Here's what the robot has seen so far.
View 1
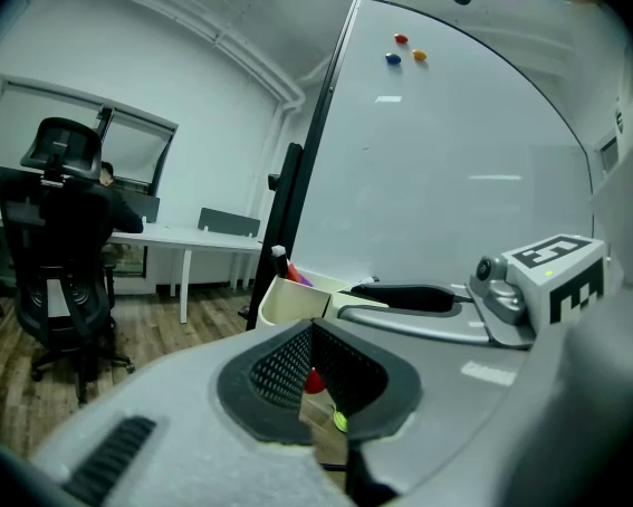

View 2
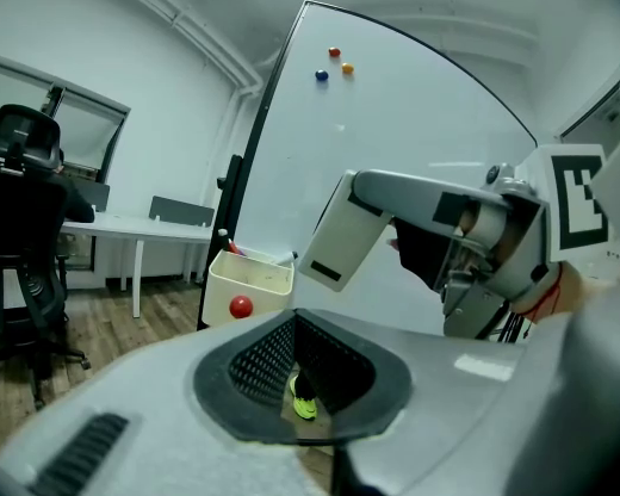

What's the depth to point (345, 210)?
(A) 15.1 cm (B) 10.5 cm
A

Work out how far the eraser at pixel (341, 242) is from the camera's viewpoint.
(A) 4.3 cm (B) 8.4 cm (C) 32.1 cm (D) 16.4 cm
D

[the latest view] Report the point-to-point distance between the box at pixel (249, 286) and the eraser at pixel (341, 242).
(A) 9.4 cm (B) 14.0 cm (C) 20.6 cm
B

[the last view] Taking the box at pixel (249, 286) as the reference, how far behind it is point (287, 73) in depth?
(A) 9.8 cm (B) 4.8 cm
B

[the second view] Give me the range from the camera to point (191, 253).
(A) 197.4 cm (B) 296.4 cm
A

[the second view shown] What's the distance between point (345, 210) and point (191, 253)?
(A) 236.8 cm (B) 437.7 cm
A

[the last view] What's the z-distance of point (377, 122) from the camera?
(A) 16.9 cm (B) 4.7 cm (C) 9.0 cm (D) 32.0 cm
D

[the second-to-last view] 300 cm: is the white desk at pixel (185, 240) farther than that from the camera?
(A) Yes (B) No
B

